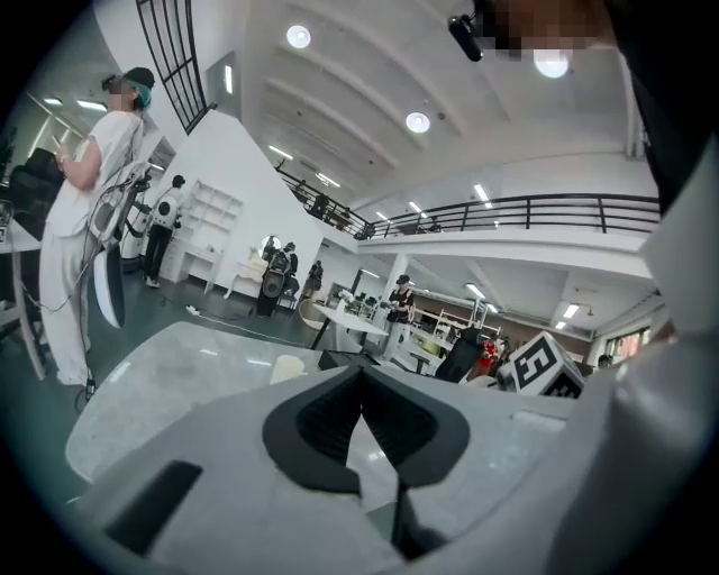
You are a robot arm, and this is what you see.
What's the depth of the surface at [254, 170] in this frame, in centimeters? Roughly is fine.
290cm.
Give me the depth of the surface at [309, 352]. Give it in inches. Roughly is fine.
30in.
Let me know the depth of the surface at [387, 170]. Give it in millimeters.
5967mm.
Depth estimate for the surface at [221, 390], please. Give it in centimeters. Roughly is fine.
32cm.
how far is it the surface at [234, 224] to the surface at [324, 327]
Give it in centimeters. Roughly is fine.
292cm.
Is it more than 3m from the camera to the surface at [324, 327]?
No.
